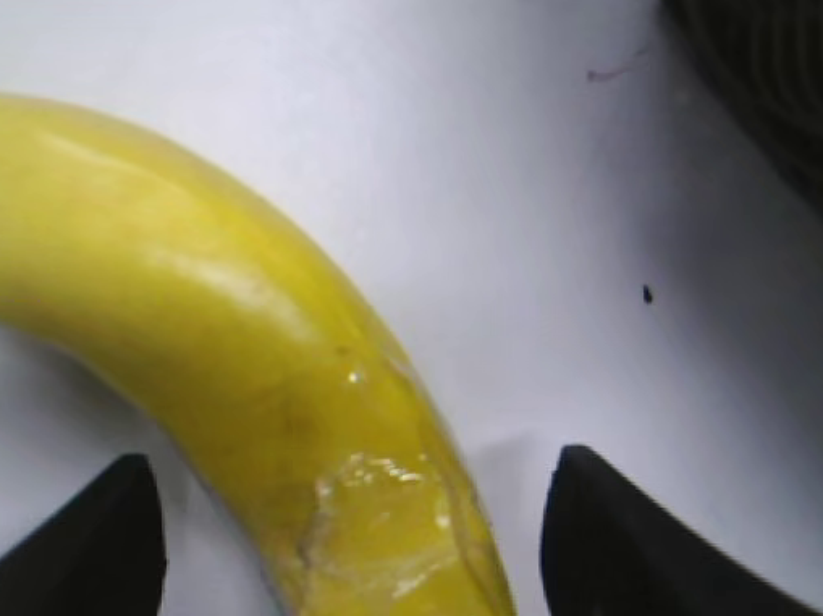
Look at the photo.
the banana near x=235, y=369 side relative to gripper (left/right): left
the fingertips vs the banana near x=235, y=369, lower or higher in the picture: lower
